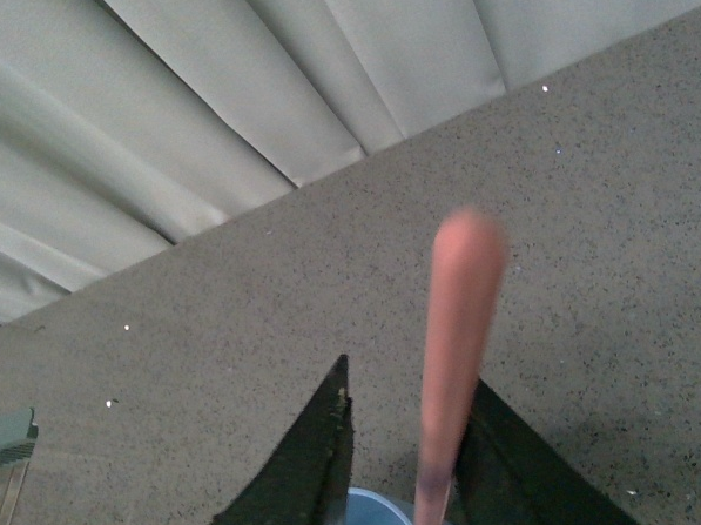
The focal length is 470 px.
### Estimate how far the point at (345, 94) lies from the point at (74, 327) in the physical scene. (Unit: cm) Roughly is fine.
45 centimeters

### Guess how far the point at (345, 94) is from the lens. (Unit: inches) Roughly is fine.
16 inches

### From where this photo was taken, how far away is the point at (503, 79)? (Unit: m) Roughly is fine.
0.41 meters

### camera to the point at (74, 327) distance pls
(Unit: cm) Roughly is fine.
58 centimeters

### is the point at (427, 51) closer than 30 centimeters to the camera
no

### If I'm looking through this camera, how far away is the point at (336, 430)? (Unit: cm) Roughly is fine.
7 centimeters

